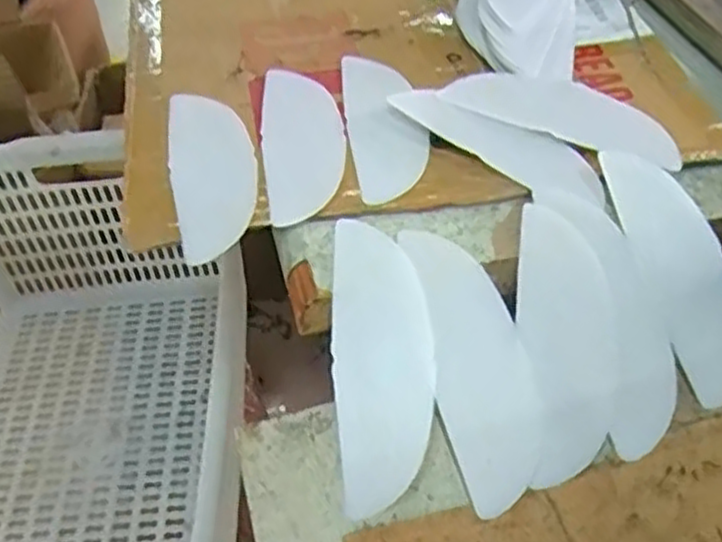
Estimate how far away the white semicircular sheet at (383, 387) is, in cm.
51.2
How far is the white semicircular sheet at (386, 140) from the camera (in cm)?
63.3
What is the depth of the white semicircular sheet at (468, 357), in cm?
51.3
